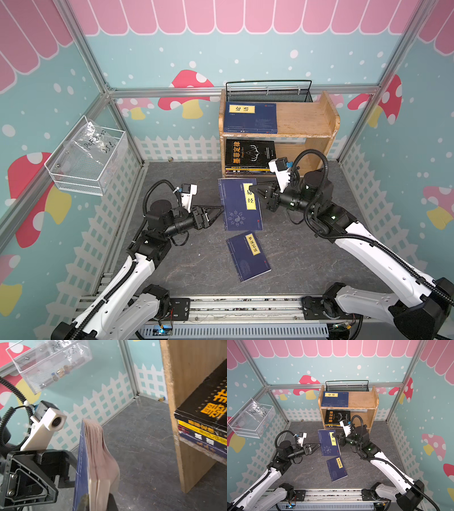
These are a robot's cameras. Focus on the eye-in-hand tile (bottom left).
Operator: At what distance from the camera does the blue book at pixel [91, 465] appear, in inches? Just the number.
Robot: 3.6
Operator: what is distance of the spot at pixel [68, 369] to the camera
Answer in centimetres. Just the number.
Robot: 52.7
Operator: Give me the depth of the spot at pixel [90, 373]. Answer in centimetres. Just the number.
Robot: 72.4
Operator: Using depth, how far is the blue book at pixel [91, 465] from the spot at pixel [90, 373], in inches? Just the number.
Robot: 27.3
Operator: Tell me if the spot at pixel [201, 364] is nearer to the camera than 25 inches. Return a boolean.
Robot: true
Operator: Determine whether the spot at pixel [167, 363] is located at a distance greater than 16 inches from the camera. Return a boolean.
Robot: false
